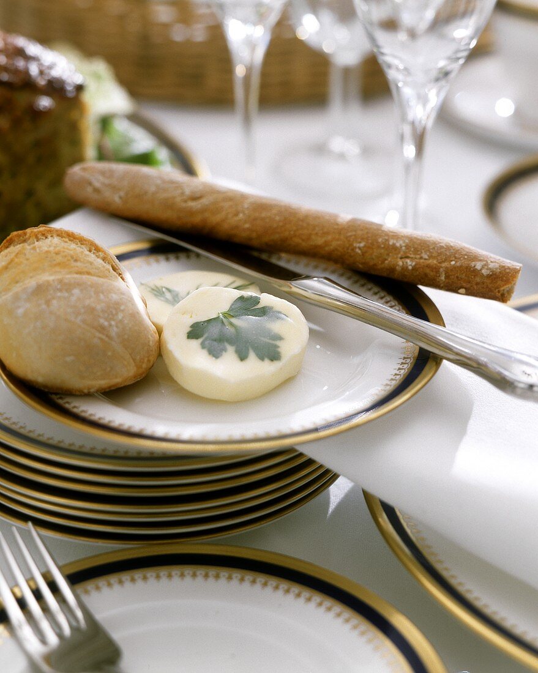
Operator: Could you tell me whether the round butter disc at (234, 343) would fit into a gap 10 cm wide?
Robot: Yes.
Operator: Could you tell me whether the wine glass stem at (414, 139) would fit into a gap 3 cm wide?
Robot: Yes.
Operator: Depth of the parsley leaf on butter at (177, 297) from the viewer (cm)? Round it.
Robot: The camera sees the parsley leaf on butter at (177, 297) at a depth of 45 cm.
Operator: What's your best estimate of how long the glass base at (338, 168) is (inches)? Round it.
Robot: The span of the glass base at (338, 168) along its longest direction is 3 in.
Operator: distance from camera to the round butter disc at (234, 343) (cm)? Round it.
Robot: Measured from the camera, the round butter disc at (234, 343) is 41 cm away.
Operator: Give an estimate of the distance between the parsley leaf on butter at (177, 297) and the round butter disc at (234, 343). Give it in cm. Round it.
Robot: A string stretched from the parsley leaf on butter at (177, 297) to the round butter disc at (234, 343) would measure 5 cm.
